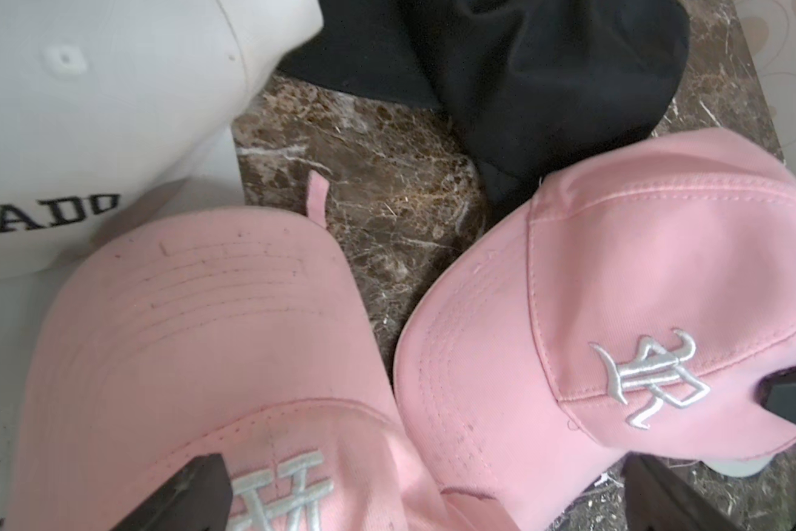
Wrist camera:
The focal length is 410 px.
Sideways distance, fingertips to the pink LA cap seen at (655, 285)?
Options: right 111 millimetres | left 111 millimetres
right 111 millimetres
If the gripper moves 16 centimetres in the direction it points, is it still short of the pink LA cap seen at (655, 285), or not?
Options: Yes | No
No
